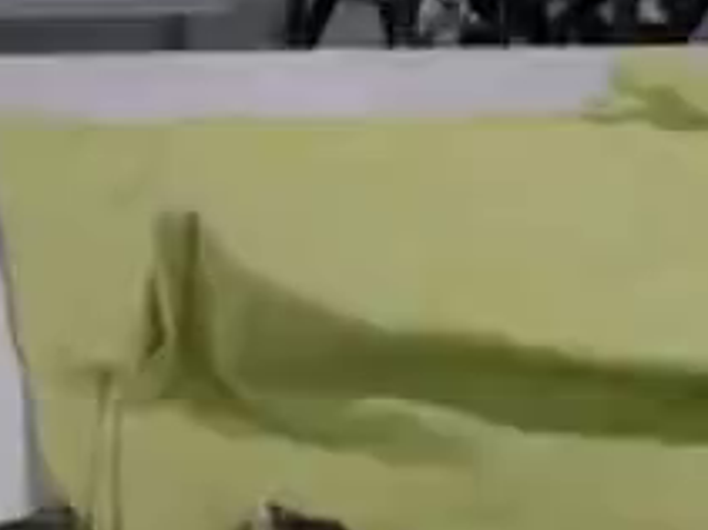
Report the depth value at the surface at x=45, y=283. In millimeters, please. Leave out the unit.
324
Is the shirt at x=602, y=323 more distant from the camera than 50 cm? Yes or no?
no
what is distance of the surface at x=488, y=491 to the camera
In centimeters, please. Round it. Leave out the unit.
27
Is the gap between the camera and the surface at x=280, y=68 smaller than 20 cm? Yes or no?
no
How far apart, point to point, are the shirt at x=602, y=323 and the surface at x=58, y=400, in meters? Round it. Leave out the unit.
0.16
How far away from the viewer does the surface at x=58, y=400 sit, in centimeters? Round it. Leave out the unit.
27
